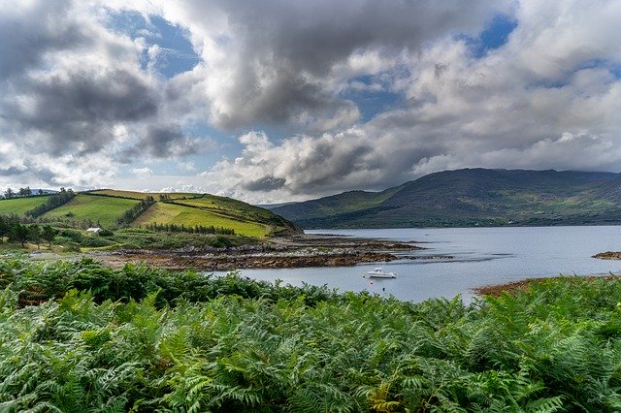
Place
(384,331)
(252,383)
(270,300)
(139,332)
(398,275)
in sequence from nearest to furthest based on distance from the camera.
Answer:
(252,383)
(139,332)
(384,331)
(270,300)
(398,275)

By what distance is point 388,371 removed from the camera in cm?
519

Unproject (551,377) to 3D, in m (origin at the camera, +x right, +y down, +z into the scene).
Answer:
(3.08, 2.19, 5.21)

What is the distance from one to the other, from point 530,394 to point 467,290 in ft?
140

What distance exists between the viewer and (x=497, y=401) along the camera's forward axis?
177 inches

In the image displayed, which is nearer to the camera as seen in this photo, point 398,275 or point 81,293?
point 81,293

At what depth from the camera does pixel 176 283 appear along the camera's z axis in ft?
42.3

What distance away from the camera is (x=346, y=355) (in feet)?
18.3

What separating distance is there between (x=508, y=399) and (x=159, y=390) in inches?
157

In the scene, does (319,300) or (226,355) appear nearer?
(226,355)

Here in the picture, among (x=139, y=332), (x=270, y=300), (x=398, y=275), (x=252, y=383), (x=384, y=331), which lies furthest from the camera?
(x=398, y=275)

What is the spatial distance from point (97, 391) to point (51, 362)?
62 cm

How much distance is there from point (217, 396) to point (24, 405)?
5.89 ft

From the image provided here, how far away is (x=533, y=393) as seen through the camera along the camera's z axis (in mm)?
4914

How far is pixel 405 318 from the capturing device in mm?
7996

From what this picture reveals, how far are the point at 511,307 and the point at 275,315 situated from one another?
4.71 meters

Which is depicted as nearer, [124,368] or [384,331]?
[124,368]

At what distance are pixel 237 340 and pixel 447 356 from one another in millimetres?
2993

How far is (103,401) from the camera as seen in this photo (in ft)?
14.3

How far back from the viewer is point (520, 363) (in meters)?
4.96

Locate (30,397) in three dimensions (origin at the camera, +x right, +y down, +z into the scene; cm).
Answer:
(-268, 184, 391)

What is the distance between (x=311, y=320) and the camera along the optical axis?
7309 millimetres

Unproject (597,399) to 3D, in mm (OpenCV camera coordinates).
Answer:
(3381, 2282, 4809)
